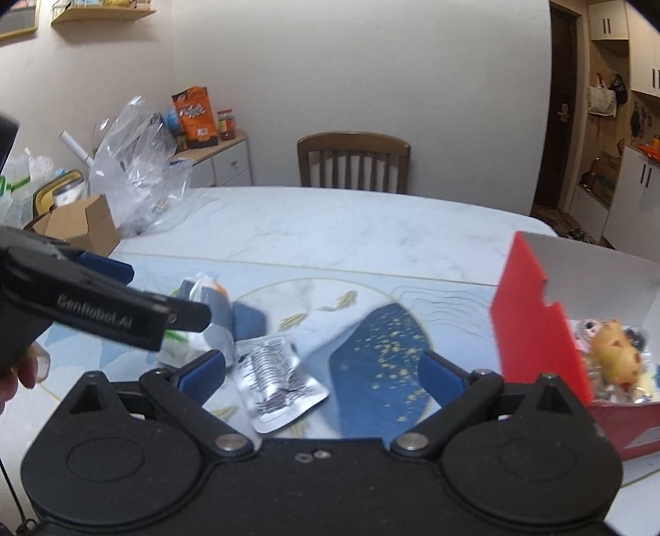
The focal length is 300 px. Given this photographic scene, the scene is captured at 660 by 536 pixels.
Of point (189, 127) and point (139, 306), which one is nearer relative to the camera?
point (139, 306)

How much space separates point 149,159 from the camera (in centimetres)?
62.1

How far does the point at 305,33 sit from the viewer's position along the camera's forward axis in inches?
35.80

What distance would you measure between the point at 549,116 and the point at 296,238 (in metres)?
2.963

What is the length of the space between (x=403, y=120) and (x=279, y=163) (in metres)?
0.567

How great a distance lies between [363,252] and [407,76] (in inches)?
36.77

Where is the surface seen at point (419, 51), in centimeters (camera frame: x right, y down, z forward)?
(36.1, -86.6, 87.4)

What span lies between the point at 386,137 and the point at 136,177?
888 mm

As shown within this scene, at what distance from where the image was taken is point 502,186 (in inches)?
43.67

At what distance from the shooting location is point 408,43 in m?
0.865

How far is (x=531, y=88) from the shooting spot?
822 mm

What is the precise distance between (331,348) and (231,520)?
0.268 meters

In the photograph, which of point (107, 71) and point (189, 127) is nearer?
point (107, 71)

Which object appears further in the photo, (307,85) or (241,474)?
(307,85)

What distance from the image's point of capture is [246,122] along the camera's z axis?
118.7 cm

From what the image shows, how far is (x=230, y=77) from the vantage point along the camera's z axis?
3.494 feet

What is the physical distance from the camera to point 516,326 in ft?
0.796

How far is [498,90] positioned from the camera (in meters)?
0.878

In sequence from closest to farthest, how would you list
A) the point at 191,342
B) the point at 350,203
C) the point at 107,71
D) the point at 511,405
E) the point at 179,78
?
1. the point at 511,405
2. the point at 191,342
3. the point at 350,203
4. the point at 107,71
5. the point at 179,78

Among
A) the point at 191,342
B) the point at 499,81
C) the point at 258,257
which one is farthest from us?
the point at 499,81

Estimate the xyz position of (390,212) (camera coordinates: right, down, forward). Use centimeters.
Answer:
(12.3, -12.7, 55.1)

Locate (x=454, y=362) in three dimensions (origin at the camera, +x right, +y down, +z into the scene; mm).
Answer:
(129, 79, 275)

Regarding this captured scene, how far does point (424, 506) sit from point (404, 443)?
18 millimetres
